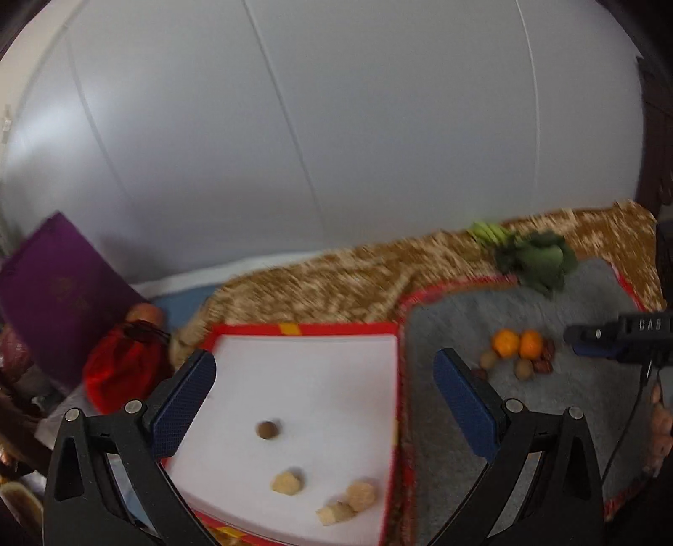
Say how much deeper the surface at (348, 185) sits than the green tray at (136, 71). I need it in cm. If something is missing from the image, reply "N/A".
N/A
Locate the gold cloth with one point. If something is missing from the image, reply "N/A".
(337, 282)
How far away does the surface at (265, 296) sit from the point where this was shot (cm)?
40.7 centimeters
